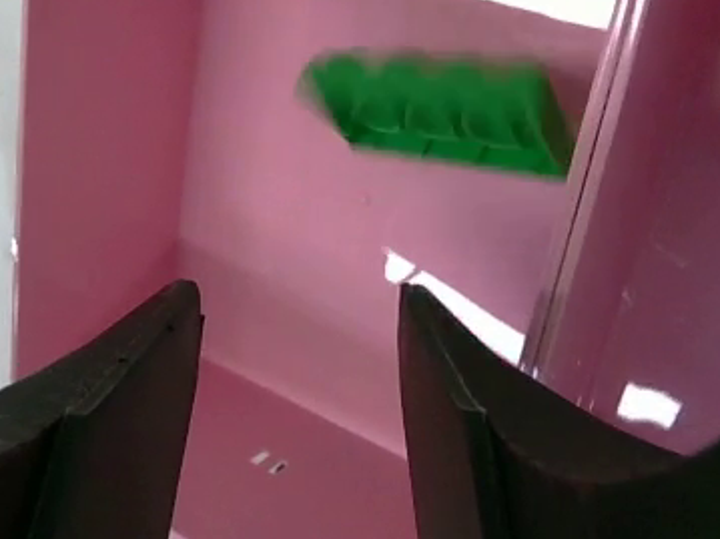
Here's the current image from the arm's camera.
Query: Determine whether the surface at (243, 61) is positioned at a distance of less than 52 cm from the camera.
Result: Yes
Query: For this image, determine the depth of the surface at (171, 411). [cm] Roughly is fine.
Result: 12 cm
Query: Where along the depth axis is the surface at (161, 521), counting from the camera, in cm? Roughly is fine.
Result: 12 cm
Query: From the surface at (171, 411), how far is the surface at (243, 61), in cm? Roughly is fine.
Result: 15 cm
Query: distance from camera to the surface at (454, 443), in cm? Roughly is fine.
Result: 9 cm
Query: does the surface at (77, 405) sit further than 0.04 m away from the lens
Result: Yes
